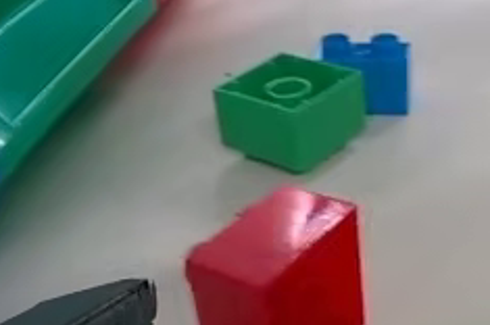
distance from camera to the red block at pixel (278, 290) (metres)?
Around 0.155m

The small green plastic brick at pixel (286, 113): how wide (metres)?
Around 0.046m

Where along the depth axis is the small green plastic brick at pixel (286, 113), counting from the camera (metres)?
Around 0.237m

